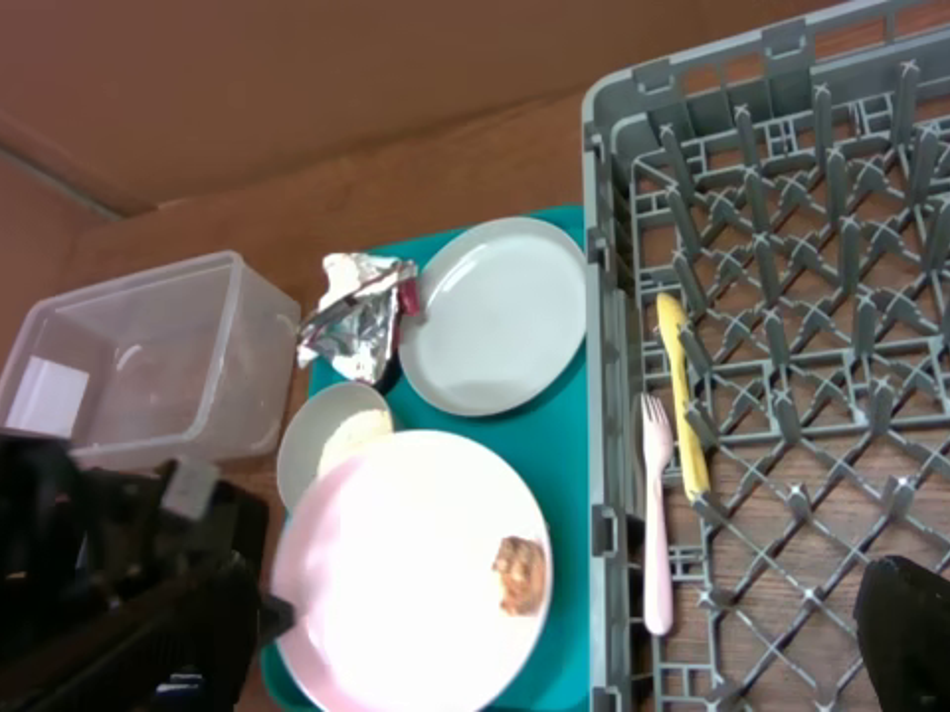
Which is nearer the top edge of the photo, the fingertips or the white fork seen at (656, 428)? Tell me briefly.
The white fork seen at (656, 428) is nearer the top of the photo than the fingertips.
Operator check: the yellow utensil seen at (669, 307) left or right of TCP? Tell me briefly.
I'd say right.
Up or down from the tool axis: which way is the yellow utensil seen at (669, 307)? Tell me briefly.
It's down.
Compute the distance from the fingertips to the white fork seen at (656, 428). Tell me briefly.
approx 35.5 centimeters
